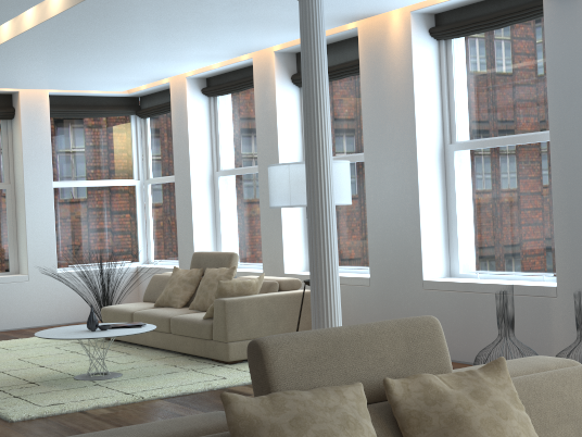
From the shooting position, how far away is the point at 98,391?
727cm

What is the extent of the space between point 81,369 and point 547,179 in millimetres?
4231

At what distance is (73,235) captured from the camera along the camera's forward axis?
1265cm

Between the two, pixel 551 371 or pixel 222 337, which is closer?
pixel 551 371

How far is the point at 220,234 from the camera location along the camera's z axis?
11717mm

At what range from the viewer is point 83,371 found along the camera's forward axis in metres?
8.29

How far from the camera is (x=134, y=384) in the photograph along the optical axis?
7564 millimetres

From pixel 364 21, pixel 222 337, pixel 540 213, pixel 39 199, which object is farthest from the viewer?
pixel 39 199

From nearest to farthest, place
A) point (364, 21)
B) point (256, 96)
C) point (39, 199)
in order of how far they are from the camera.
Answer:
point (364, 21), point (256, 96), point (39, 199)

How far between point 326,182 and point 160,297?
4.66 m

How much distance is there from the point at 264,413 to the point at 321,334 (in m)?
0.45

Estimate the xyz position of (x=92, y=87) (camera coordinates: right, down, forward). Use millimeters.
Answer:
(-2493, -1650, 11960)

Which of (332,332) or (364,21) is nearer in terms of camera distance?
(332,332)

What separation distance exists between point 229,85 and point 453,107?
3.40m

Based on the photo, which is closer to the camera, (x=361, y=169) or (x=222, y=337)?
(x=222, y=337)

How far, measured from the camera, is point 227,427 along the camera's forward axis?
295cm

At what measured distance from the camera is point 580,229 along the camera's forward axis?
23.5ft

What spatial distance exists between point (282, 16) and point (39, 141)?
4.96 meters

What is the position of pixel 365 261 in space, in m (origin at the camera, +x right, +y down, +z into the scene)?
(0.73, 0.42, 9.60)

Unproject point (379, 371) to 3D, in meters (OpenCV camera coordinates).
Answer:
(0.29, 0.51, 3.24)

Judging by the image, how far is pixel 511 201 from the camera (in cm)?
809

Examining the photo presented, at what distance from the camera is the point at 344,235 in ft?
32.3

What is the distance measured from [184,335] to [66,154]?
4647mm
